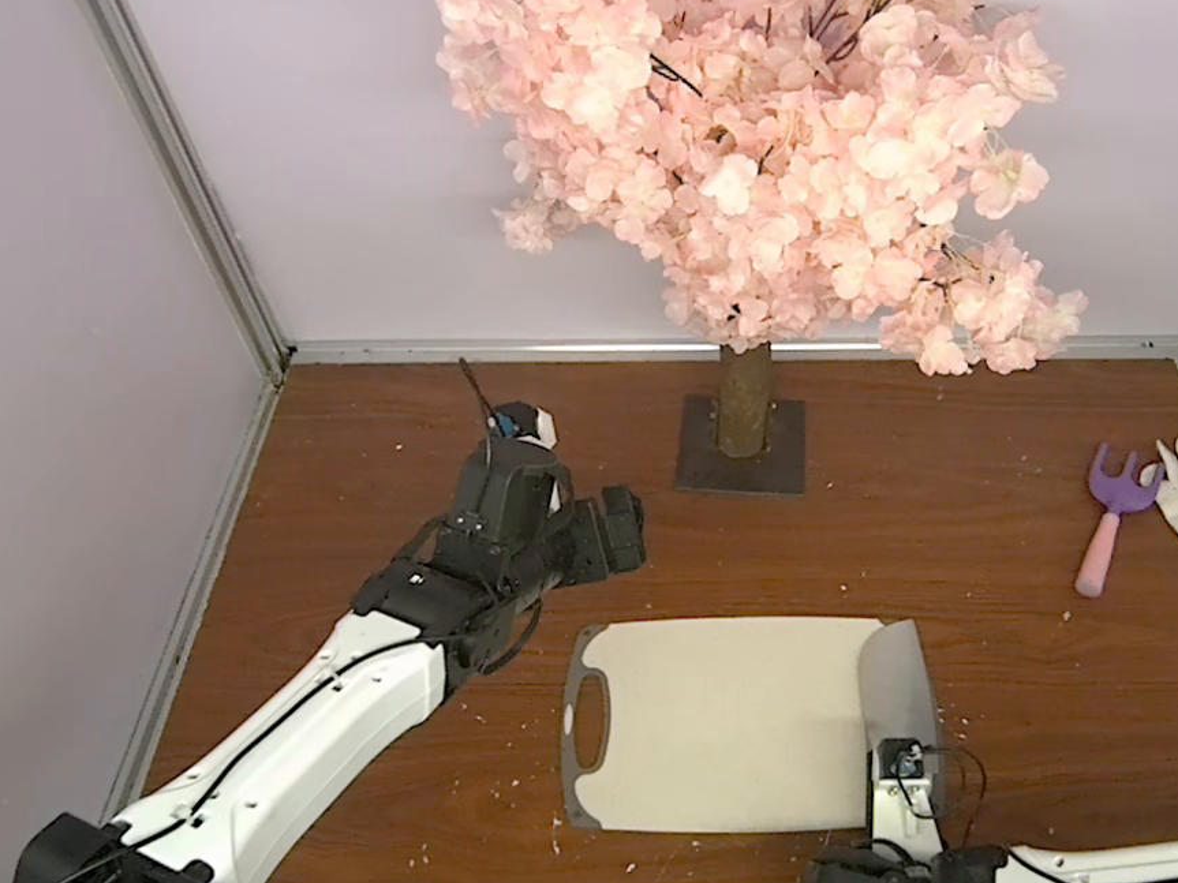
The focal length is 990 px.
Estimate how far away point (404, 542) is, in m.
0.64
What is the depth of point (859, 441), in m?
1.14
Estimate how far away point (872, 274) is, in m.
0.75
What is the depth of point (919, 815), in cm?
74.2
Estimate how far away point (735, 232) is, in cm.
72.5
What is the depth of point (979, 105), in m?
0.57
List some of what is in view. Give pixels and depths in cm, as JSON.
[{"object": "dark metal tree base plate", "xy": [702, 461], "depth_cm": 112.5}, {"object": "purple pink garden fork", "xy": [1125, 491], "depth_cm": 107.5}, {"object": "pink cherry blossom tree", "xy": [811, 120], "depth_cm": 65.9}]
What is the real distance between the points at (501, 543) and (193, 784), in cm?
22.8
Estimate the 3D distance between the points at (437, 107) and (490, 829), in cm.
61.0
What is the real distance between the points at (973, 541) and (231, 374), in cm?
90.3
